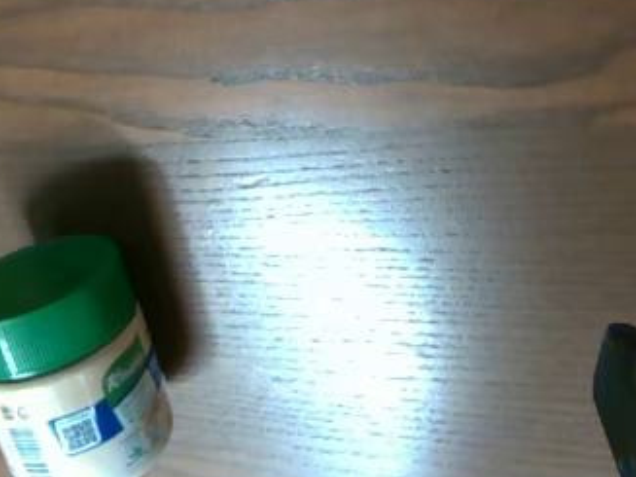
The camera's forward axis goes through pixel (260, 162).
[request] How far is the green lid from the fingertips along the camera's axes (x right, y up, z forward)? Express x, y, z in inches as the signed offset from the fingertips to it.
[reply] -2.8, -0.5, 4.5
[request] Position of the barcode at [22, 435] w.r.t. the fingertips, camera axes x right, y up, z forward, in inches.
[reply] -3.2, -2.3, 4.8
